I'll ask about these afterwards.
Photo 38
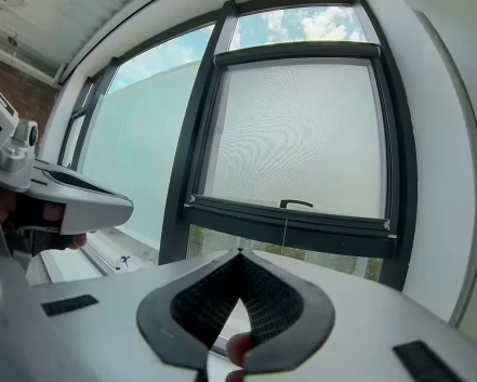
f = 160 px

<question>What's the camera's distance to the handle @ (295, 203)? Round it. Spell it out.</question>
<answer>Sixty-one centimetres</answer>
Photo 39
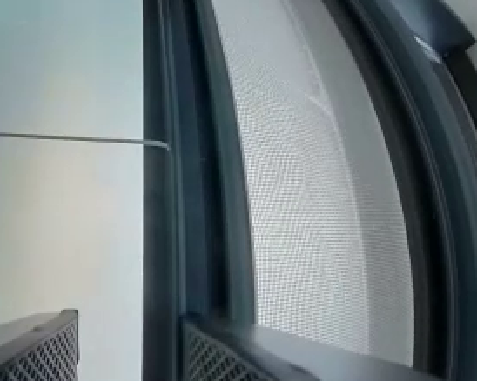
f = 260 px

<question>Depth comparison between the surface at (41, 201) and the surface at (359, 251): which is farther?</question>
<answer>The surface at (359, 251)</answer>
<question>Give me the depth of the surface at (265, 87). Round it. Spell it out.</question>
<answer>Twenty-six centimetres</answer>
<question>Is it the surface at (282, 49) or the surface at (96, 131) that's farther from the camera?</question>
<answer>The surface at (282, 49)</answer>
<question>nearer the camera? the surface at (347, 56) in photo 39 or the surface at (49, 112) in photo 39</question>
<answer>The surface at (49, 112) in photo 39</answer>
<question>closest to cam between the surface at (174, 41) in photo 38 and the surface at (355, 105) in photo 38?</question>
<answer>The surface at (355, 105) in photo 38</answer>
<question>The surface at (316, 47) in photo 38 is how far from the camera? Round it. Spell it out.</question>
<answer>Fifty-three centimetres</answer>
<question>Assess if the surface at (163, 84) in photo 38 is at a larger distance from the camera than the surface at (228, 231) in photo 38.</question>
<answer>Yes</answer>
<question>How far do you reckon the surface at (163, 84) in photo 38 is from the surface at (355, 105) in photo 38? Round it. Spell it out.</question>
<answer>One hundred eighteen centimetres</answer>
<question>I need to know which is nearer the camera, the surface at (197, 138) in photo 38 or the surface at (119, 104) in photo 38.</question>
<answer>The surface at (197, 138) in photo 38</answer>
